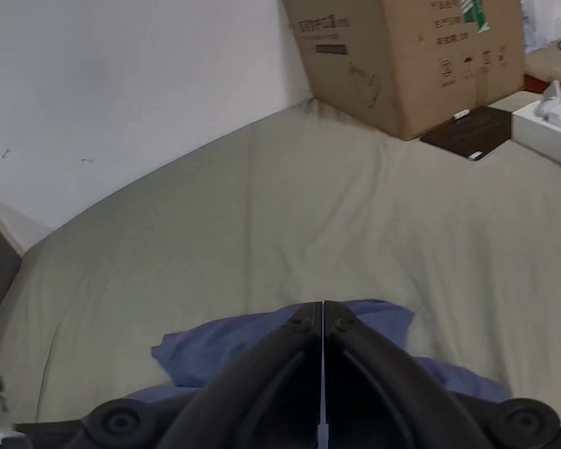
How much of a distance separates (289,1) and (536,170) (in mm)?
918

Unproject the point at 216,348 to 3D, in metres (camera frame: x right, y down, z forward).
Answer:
(-0.085, 0.160, 0.351)

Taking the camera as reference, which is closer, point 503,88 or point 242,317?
point 242,317

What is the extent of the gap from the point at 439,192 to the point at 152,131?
3.177 feet

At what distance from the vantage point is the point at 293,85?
103.8cm

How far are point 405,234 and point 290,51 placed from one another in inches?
34.92

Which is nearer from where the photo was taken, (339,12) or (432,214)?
(432,214)

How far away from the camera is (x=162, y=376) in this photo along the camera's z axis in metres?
0.359

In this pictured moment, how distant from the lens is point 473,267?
0.311m

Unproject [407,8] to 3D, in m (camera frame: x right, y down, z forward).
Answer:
(0.241, -0.425, 0.420)

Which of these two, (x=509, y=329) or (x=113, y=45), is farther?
(x=113, y=45)

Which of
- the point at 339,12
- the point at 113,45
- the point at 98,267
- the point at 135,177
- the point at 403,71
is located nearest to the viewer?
the point at 403,71

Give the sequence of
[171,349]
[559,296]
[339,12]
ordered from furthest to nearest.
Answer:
[339,12] → [171,349] → [559,296]

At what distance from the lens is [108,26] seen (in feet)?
2.369

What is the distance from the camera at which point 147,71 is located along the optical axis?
0.855 metres

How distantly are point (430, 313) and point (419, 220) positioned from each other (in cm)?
16.1

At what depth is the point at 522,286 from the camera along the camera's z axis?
0.852 ft

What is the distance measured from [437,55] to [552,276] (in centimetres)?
50.9

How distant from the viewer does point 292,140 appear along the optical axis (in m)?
0.788

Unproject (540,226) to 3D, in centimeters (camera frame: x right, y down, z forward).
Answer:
(36.8, 1.6, 29.7)

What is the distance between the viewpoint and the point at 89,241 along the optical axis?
781 millimetres

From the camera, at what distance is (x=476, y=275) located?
30.2cm

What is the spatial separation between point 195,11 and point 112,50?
0.323m
